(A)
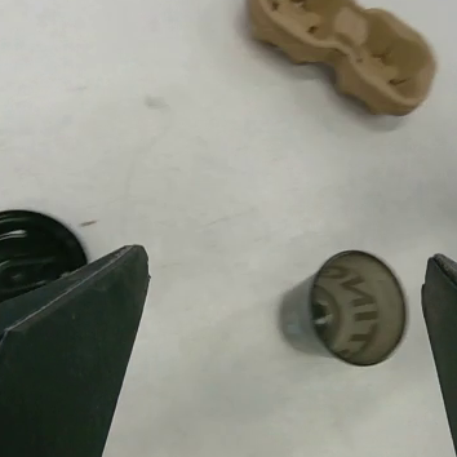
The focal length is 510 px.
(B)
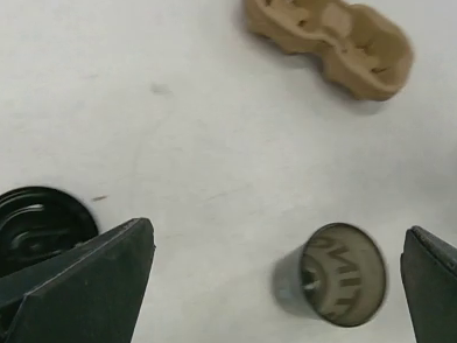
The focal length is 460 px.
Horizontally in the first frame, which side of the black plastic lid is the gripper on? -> right
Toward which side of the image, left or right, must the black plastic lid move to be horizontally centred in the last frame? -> right
